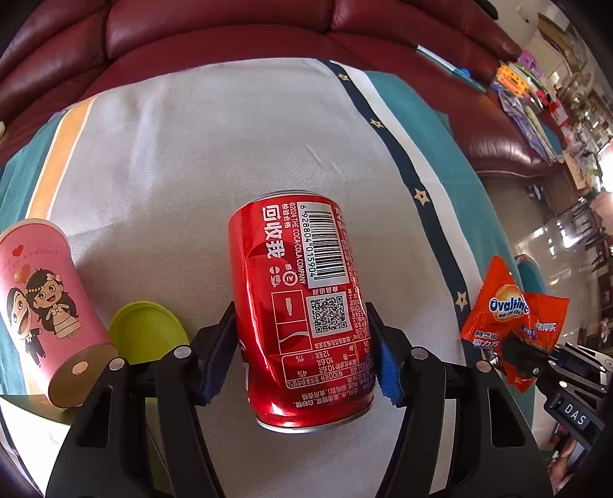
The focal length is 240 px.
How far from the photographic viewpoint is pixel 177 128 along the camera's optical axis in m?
0.165

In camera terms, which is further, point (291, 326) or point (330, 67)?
point (330, 67)

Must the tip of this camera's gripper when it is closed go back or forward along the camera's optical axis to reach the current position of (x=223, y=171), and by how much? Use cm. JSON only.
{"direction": "forward", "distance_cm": 2.4}

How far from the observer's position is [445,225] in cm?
17.1

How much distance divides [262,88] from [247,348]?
0.769 feet

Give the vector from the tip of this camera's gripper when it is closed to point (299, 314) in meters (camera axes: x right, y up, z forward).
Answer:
(0.000, 0.012, -0.052)

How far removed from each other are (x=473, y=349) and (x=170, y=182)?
26.2 cm

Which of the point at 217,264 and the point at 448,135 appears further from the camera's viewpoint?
the point at 448,135

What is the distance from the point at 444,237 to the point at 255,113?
0.630 ft

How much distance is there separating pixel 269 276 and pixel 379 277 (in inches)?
3.49

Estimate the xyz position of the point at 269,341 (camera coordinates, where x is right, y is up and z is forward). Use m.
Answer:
(-0.010, -0.031, 0.076)

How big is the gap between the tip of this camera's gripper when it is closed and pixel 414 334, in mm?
79

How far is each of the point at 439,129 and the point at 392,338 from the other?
0.262m

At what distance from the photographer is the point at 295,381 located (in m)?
0.073

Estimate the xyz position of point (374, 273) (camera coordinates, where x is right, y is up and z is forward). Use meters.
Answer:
(0.048, -0.015, 0.145)

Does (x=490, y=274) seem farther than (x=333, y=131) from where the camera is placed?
No

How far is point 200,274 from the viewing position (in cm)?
12.8

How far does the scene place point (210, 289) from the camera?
0.126 metres

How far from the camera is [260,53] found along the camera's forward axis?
0.350m

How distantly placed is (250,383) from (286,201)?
73mm

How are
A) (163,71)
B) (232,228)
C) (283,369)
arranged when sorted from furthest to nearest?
1. (163,71)
2. (232,228)
3. (283,369)

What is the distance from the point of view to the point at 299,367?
0.242ft

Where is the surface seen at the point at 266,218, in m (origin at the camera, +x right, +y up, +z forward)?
(-0.013, 0.012, 0.089)

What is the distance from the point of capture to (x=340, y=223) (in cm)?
9.9

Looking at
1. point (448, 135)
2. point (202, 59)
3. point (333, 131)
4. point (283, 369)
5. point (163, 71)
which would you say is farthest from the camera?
point (202, 59)

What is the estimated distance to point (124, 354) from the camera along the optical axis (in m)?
0.100

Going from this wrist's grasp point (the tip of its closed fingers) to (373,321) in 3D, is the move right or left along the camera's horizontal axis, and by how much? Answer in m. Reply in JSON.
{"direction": "right", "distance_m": 0.032}
